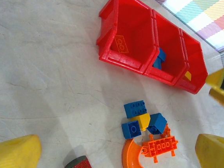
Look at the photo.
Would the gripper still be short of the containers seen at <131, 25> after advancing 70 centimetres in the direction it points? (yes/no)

No

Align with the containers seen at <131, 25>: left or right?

Right

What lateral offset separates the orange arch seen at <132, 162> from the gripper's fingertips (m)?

Right 0.032 metres

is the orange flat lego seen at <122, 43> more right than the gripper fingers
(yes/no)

Yes

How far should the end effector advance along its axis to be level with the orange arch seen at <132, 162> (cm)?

13.9 centimetres

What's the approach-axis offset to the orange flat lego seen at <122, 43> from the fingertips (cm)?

32.6 centimetres

